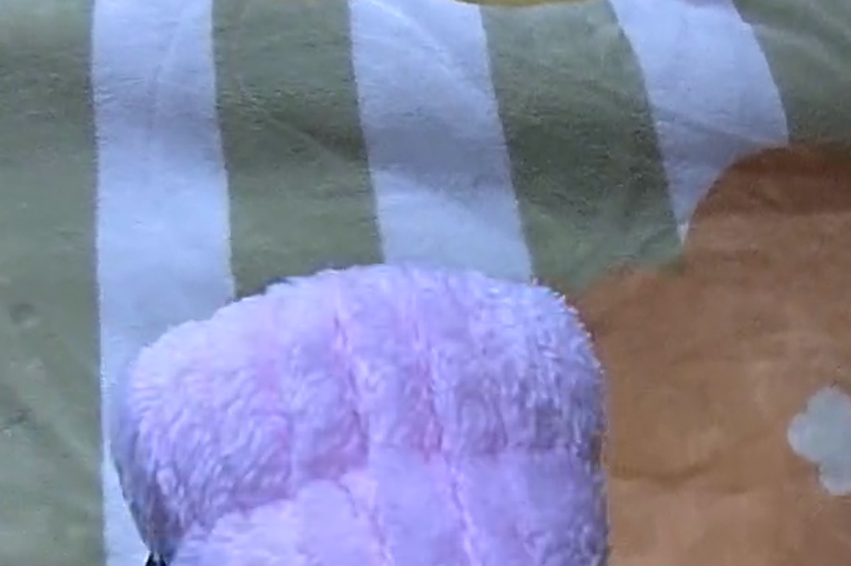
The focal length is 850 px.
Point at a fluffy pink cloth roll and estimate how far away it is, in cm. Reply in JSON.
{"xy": [366, 500], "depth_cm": 8.9}
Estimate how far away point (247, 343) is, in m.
0.095
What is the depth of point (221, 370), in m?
0.093
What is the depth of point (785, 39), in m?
0.373
